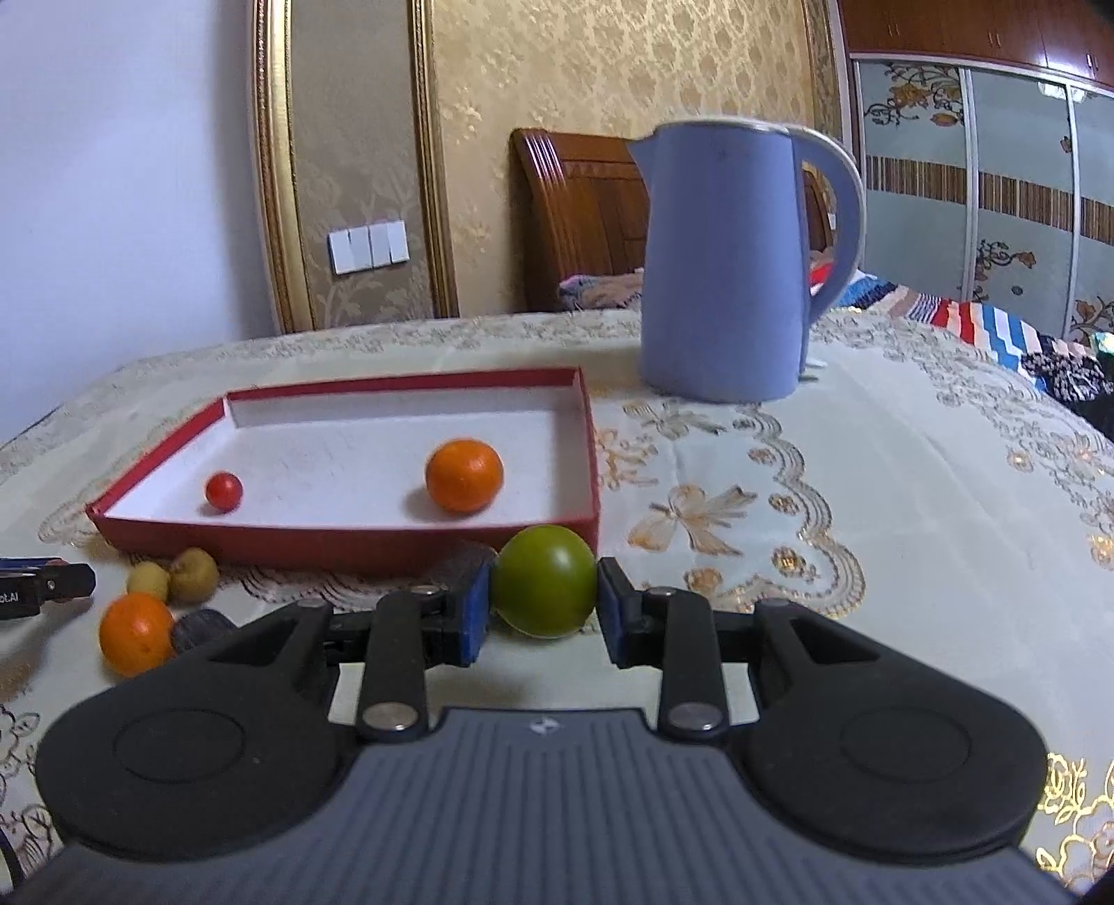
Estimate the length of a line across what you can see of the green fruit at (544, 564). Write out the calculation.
Real size: about 3.0 cm
Edge pixels: (540, 637), (547, 525)
Apparent size = sqrt((547 - 540)^2 + (637 - 525)^2) = 112 px
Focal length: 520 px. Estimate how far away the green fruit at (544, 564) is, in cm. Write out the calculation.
Depth = focal length * real size / apparent size = 520 * 3.0 / 112 = 13.9 cm
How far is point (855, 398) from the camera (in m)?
0.398
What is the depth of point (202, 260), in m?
0.879
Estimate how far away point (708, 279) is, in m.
0.383
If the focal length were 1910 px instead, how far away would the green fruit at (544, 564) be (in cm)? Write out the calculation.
Depth = focal length * real size / apparent size = 1910 * 3.0 / 112 = 51.2 cm
